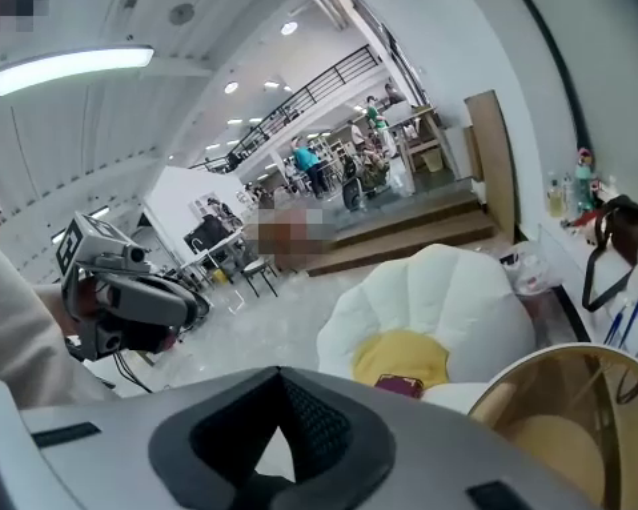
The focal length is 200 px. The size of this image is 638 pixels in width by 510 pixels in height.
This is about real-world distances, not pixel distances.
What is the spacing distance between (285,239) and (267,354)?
162.8 cm

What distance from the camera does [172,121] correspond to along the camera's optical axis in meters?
2.333

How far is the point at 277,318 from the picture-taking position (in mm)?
1894

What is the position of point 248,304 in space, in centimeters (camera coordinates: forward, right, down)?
(248.5, -92.2, 65.1)

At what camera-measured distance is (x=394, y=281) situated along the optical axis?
981 millimetres

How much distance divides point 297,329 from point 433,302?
113.6cm

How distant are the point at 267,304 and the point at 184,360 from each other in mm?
1298

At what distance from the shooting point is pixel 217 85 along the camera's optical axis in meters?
1.986

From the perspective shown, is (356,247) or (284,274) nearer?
(356,247)

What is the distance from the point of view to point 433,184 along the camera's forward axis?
2216 mm

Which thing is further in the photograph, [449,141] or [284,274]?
[284,274]

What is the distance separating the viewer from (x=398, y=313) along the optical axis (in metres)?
0.942

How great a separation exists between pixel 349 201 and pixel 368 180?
402mm

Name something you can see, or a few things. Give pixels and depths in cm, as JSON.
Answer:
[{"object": "book", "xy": [398, 386], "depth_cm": 60.6}]

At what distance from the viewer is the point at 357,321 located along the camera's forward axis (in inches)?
39.06

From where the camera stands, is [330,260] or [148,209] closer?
[330,260]

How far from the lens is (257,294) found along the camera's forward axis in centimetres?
253.8

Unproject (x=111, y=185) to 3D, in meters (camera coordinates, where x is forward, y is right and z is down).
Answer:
(2.453, -3.748, -1.390)
